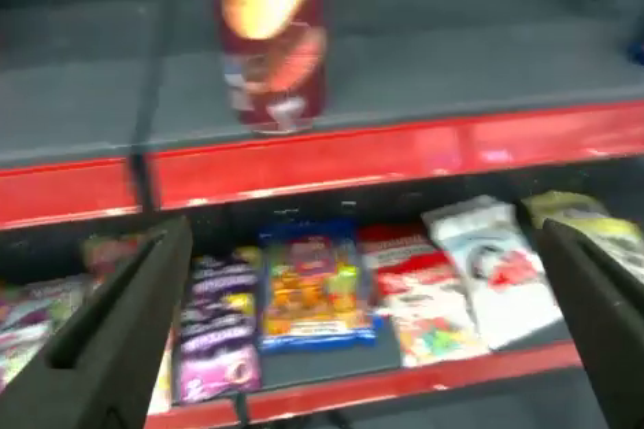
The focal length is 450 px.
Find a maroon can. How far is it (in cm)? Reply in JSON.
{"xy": [271, 30], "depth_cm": 26.2}
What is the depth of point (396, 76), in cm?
36.4
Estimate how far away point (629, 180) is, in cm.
86.9
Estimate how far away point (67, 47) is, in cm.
43.4
